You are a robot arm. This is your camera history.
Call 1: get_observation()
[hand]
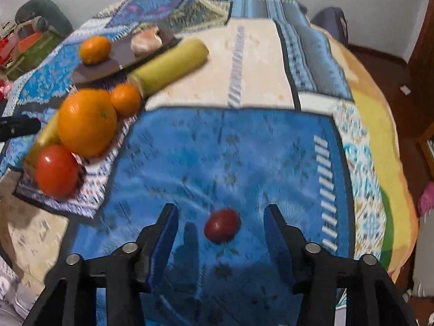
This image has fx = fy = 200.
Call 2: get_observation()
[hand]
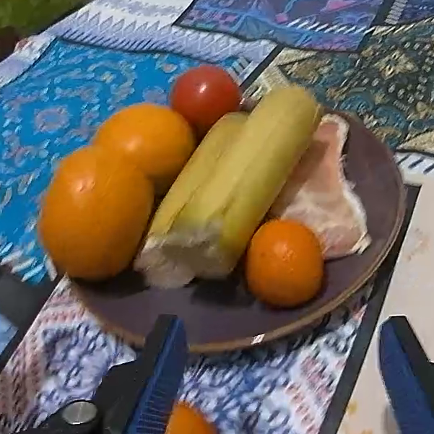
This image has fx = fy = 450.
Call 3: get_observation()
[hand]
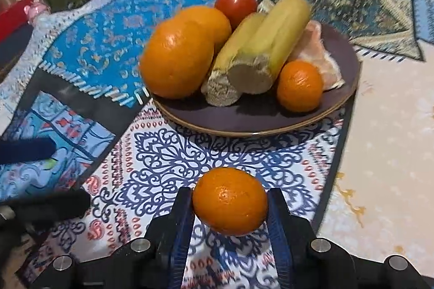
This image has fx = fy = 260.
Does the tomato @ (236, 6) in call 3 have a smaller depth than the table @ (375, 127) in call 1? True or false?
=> False
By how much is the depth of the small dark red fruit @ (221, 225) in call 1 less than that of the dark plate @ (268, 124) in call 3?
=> 5.1 centimetres
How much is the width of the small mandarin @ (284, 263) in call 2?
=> Approximately 3.4 centimetres
